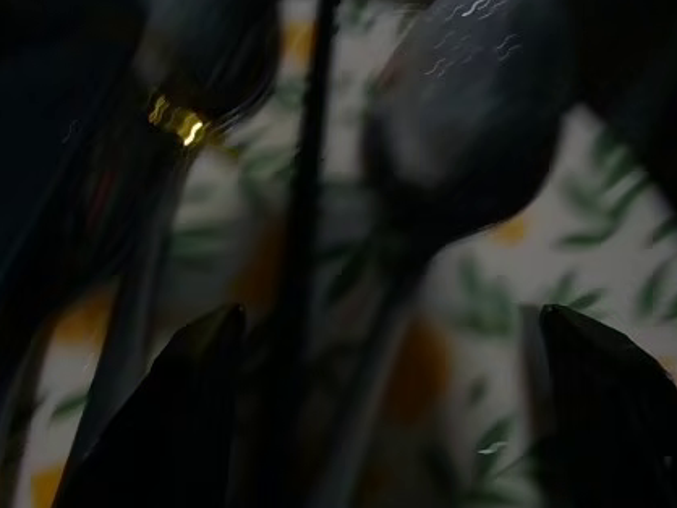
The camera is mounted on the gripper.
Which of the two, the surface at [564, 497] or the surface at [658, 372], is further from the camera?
the surface at [564, 497]
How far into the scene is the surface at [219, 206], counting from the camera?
approx. 15.1 cm
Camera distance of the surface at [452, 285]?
approx. 13.7 cm
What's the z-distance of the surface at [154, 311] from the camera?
approx. 13.6 cm
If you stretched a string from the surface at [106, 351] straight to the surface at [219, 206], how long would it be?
approx. 4.3 cm
